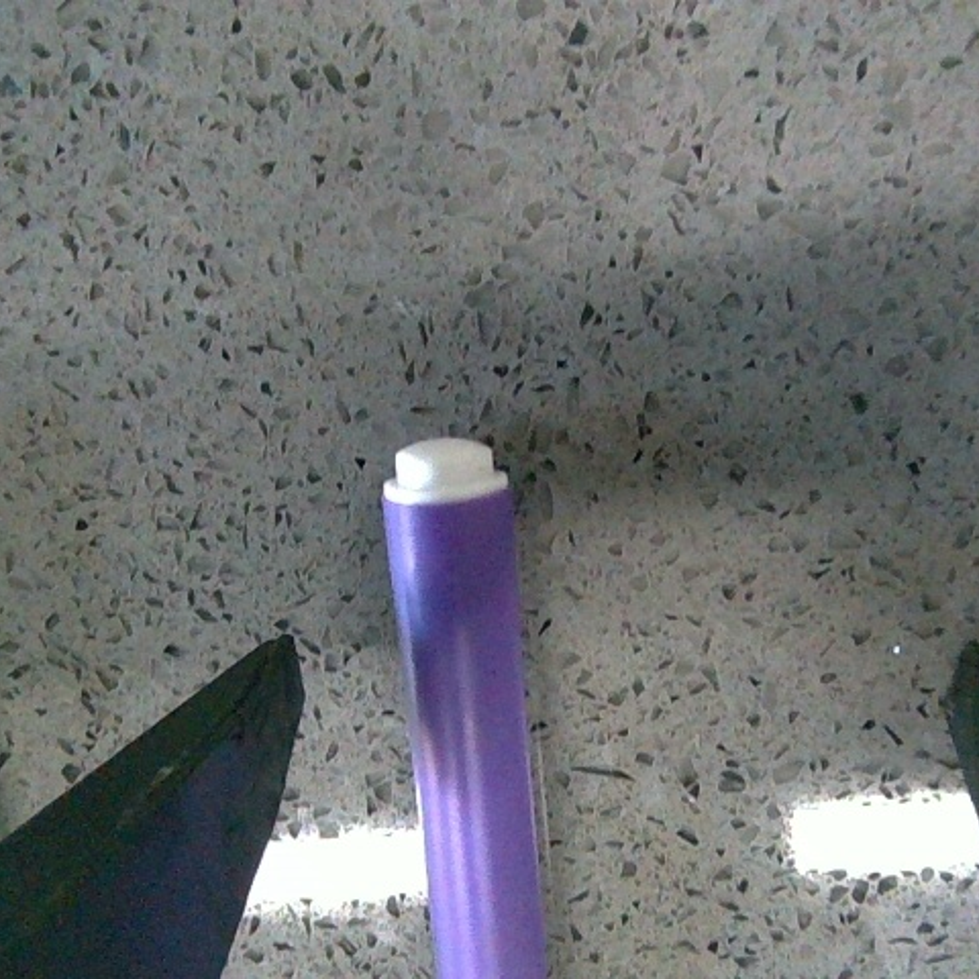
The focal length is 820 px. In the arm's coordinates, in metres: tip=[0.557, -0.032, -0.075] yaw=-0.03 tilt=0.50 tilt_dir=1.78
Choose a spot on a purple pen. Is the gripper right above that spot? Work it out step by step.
Purple pen: at (449, 514)
Spot straight below the gripper: (618, 663)
Offset right in the image: about -0.019 m
Offset up in the image: about 0.019 m
Image right, in the arm's axes = (cos(yaw), sin(yaw)) = (cos(-0.03), sin(-0.03)) = (1.000, -0.030)
Image up, in the arm's axes = (-sin(yaw), cos(yaw)) = (0.030, 1.000)
Move = offset right * image right + offset up * image up = -0.019 * (1.000, -0.030) + 0.019 * (0.030, 1.000) = (-0.018, 0.020) m
New position = tip + move = (0.557, -0.032) + (-0.018, 0.020) = (0.539, -0.012) m
Length of the move = sqrt((-0.018)^2 + 0.020^2) = 0.027 m
Lined up (within 0.02 m)? 0.027 >= 0.02, so no
